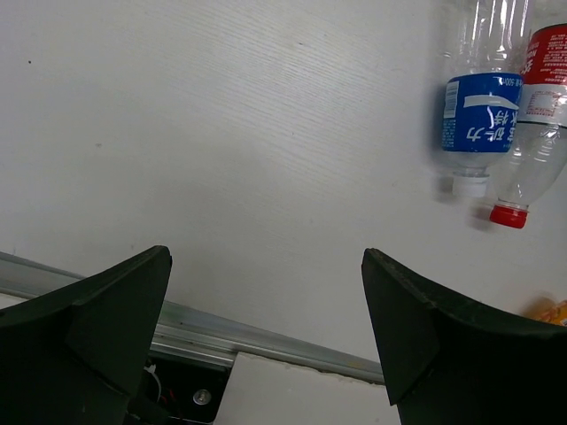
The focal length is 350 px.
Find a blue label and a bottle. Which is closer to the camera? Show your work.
Blue label: pixel (481, 101), depth ~ 30.5 cm
Bottle: pixel (487, 37), depth ~ 35.3 cm
Comparison: 30.5 < 35.3
Closer to the camera: blue label
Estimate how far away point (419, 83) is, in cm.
35.4
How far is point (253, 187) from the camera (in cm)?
35.5
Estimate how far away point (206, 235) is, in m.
0.359
